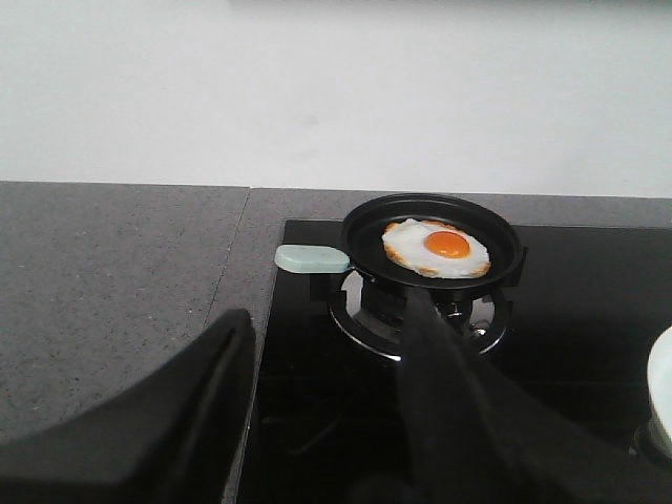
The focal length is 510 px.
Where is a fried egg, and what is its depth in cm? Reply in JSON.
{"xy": [427, 247], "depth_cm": 48.1}
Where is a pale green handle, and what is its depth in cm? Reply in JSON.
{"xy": [292, 257], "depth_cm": 39.2}
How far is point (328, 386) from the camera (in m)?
0.432
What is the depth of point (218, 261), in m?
0.590
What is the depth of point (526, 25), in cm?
64.1
